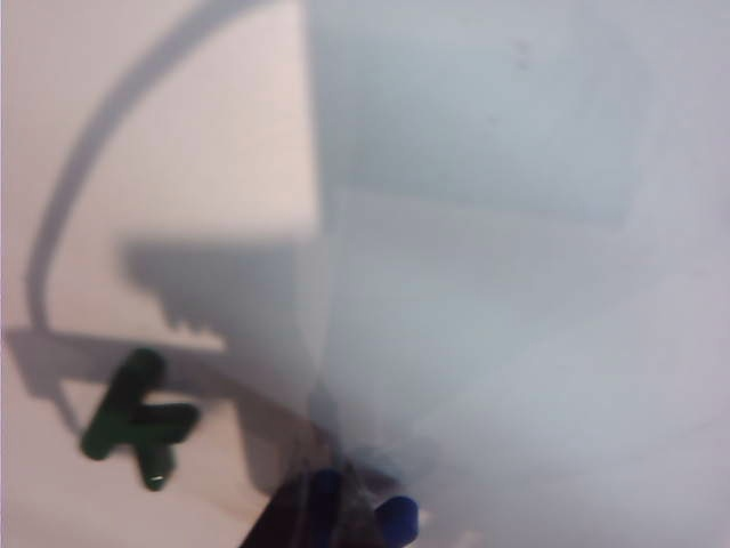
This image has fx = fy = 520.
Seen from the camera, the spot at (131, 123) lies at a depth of 3.0 in.
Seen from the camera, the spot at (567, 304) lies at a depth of 3.2 in.
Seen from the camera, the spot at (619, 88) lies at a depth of 2.5 in.
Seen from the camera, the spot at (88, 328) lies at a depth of 3.8 in.
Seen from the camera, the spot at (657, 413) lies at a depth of 3.5 in.
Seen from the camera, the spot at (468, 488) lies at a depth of 4.1 in.
